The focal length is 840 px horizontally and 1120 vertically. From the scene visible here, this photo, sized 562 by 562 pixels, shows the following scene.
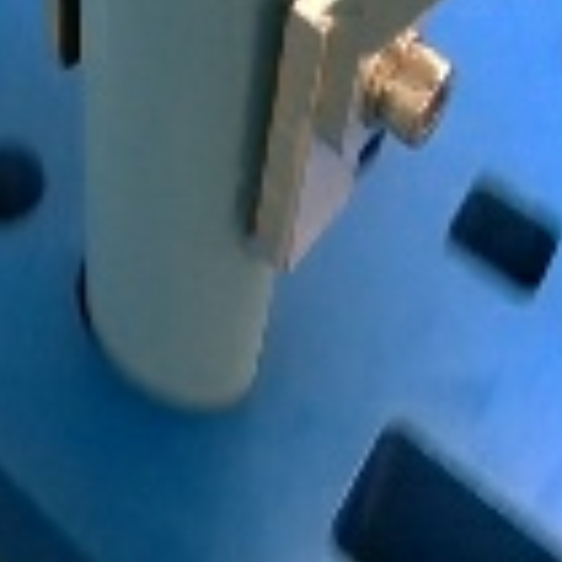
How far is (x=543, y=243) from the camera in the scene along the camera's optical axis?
0.224 metres

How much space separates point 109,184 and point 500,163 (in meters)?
0.119

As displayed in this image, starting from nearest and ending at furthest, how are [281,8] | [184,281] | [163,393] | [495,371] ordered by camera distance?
[281,8] < [184,281] < [163,393] < [495,371]

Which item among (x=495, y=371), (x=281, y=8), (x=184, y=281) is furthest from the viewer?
(x=495, y=371)

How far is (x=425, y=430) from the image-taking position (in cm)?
18.5

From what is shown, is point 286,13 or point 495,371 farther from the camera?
point 495,371

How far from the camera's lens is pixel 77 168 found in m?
0.208

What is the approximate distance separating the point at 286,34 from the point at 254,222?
3.6 cm

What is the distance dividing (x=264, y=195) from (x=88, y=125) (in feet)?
0.115

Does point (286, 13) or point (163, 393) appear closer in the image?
point (286, 13)

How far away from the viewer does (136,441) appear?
17.2 centimetres

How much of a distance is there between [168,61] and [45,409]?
7.2 centimetres

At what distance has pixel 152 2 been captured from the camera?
12.3 cm

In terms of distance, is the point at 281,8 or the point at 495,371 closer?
the point at 281,8

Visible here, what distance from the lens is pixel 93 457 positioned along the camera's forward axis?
16.9cm

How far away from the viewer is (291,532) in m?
0.168

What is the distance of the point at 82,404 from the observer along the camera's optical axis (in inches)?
6.88

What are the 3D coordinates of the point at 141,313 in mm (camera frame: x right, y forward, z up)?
(-27, 163, -5)

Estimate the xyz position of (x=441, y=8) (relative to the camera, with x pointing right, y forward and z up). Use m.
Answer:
(0.047, 0.262, 0.061)

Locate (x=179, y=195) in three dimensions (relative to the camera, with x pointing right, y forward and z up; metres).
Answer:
(-0.017, 0.143, 0.011)

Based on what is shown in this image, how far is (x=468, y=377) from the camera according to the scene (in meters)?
0.193

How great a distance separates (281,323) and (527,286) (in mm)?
75

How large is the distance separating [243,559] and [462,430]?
5.3 cm
